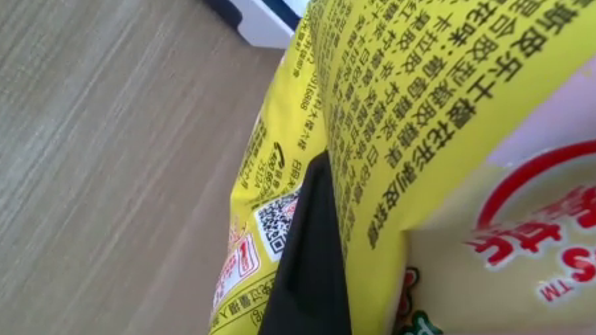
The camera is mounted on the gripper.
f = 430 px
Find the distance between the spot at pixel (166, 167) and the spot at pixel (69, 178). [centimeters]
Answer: 6.7
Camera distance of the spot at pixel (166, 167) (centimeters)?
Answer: 31.9
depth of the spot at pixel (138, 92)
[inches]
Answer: 11.3
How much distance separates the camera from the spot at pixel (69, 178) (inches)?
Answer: 10.6
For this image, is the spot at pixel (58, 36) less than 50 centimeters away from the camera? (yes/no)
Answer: yes
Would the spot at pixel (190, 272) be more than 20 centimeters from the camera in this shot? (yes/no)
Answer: yes
